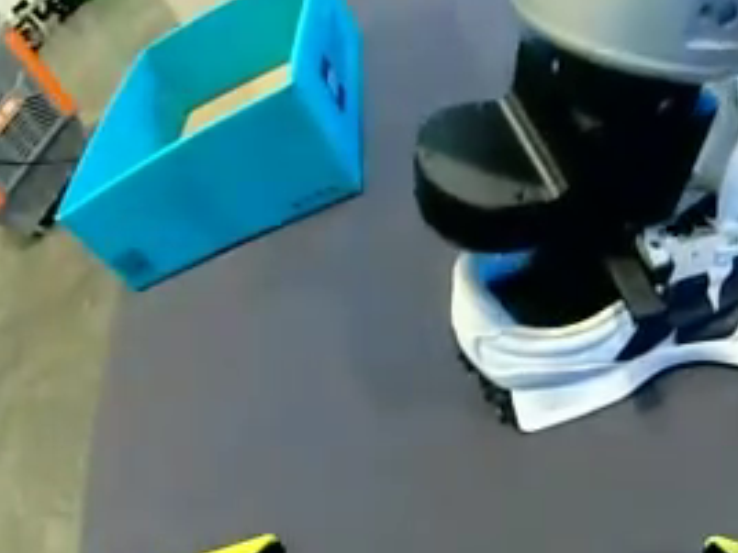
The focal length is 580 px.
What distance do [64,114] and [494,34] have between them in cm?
300.0

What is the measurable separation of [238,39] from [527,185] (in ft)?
2.335

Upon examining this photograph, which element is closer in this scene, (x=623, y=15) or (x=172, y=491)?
(x=623, y=15)

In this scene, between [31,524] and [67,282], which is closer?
[31,524]

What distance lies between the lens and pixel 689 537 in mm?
265

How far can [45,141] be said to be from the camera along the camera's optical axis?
282.7cm

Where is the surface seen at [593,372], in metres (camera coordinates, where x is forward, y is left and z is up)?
(0.315, -0.129, -0.055)

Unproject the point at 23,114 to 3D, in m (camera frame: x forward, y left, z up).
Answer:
(2.697, 1.929, 0.898)

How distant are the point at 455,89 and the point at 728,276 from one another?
0.409 m

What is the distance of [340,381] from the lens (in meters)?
0.444

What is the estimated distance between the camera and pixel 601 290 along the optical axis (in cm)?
28.5

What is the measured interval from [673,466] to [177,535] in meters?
0.380

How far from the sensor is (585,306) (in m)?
0.294

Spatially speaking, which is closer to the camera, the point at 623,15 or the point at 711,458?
the point at 623,15

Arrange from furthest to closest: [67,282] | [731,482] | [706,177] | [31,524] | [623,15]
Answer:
[67,282] → [31,524] → [731,482] → [706,177] → [623,15]

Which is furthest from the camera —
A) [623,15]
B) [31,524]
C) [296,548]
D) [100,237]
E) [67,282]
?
[67,282]

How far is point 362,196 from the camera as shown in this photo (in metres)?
0.565

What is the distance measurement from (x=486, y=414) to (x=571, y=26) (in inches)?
10.75

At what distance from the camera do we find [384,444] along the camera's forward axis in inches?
15.51

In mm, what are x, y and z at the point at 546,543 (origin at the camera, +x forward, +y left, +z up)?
(304, -99, -157)

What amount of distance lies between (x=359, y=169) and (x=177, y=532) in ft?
1.241

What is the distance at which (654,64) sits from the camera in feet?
0.505

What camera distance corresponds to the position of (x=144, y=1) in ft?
17.475
